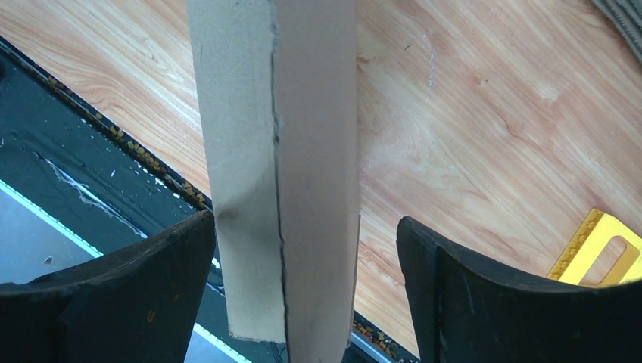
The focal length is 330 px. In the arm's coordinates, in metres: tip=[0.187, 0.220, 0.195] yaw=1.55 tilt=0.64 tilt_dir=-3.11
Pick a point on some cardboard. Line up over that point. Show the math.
Cardboard: at (275, 47)
Spot straight below the gripper: (321, 154)
Gap right in the picture ≈ -0.009 m
Gap up in the picture ≈ 0.072 m
Picture right, in the arm's axes = (cos(yaw), sin(yaw)) = (cos(1.55), sin(1.55)) = (0.021, 1.000)
Picture up, in the arm's axes = (-sin(yaw), cos(yaw)) = (-1.000, 0.021)
Move = gap right × picture right + gap up × picture up = -0.009 × (0.021, 1.000) + 0.072 × (-1.000, 0.021) = (-0.072, -0.007) m
New position = tip + move = (0.187, 0.220) + (-0.072, -0.007) = (0.115, 0.213) m
Distance to move = √((-0.072)² + (-0.007)²) = 0.072 m
Lined up to begin with (within 0.02 m)? 0.072 ≥ 0.02, so no
